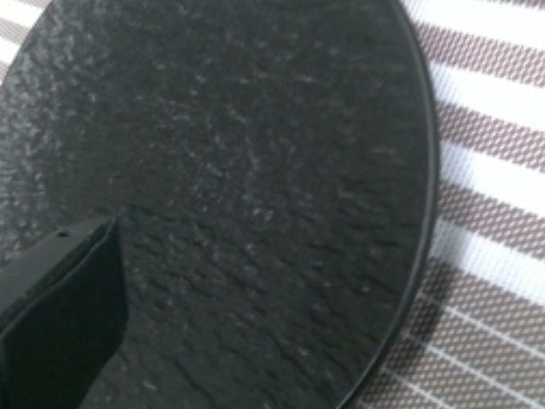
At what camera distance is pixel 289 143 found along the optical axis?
154mm

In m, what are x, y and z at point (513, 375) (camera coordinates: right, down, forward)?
(0.065, 0.046, 0.122)

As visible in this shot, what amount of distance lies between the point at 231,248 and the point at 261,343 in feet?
0.111

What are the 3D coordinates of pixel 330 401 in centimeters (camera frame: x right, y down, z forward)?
(1.6, 5.3, 12.4)

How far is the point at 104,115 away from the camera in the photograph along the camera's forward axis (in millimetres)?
200

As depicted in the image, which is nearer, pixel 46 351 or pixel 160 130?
pixel 46 351

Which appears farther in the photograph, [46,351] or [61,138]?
[61,138]

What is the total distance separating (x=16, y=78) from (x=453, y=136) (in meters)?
0.192

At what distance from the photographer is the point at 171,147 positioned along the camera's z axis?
0.182m

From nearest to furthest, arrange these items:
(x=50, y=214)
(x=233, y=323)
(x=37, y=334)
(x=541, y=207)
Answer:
(x=37, y=334) → (x=541, y=207) → (x=233, y=323) → (x=50, y=214)

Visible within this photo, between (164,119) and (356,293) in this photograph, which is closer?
(356,293)

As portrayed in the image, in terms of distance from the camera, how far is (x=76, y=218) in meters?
0.199

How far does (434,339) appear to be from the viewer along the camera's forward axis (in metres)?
0.134

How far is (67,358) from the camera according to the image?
74 mm

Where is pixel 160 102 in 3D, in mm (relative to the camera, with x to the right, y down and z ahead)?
(-44, -41, 187)

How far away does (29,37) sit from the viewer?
0.701ft

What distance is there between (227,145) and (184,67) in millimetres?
39

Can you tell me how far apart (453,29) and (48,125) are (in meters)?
0.171

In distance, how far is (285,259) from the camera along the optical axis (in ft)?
0.489

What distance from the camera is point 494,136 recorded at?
13.4cm

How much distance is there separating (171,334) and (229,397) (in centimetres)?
3.4

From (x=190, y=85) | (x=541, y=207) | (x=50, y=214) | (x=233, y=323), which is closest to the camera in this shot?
(x=541, y=207)

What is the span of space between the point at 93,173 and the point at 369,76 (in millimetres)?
123
